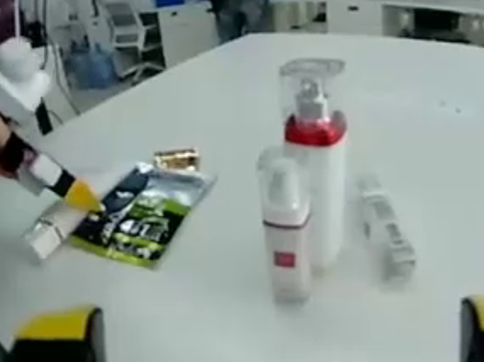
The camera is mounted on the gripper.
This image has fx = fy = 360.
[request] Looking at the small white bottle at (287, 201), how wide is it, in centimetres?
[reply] about 2.9 centimetres
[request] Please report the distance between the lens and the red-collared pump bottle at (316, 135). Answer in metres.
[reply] about 0.227 metres
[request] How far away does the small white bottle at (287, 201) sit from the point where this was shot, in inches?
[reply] about 8.4 inches
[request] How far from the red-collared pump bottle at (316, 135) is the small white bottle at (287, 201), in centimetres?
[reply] about 4.7 centimetres
